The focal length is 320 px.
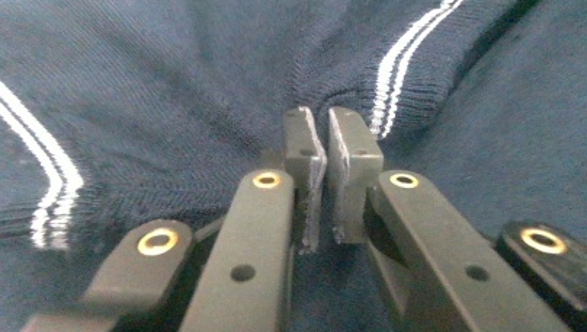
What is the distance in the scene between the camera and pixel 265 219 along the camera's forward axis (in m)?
0.068

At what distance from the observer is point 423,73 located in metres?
0.125

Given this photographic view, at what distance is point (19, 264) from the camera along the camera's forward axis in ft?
0.343

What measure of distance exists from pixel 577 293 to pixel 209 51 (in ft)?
0.493

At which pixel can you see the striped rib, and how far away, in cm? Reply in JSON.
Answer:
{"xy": [394, 70], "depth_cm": 12.6}

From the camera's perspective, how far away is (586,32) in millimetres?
142

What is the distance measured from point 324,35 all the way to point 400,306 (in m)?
0.121

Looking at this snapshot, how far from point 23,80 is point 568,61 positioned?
0.242 m

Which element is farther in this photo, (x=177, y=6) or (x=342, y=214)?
(x=177, y=6)

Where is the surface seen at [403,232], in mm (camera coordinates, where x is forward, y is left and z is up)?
(68, -24, -14)

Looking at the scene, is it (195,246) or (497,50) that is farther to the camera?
(497,50)

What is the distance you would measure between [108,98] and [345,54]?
0.341 ft

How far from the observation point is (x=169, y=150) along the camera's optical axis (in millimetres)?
129

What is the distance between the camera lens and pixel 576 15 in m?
0.145

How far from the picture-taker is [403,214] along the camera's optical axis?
2.73 inches

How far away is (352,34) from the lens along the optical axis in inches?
5.79

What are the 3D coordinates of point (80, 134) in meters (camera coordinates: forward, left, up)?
(0.123, 0.083, 0.012)

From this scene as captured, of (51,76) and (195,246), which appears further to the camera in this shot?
(51,76)
